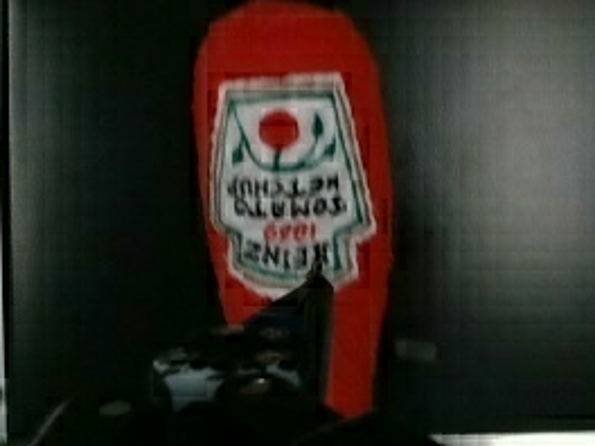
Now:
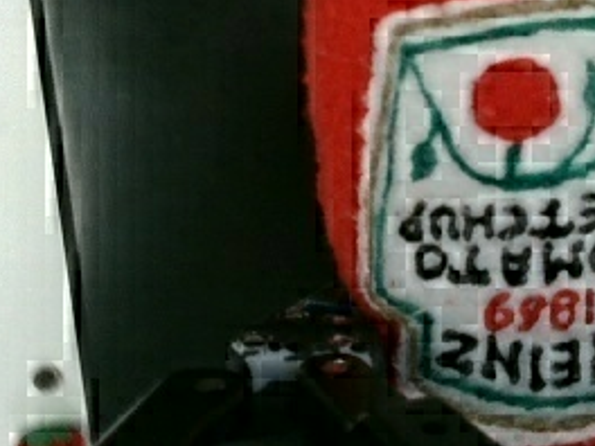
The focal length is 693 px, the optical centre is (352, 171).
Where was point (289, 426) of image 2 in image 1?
on the gripper
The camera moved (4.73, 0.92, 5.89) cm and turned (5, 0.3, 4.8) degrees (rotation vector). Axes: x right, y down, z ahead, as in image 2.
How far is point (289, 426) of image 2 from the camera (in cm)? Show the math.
Same point in image 1: it moves with the camera, so can't triangulate
Estimated depth ~ 10.3 cm
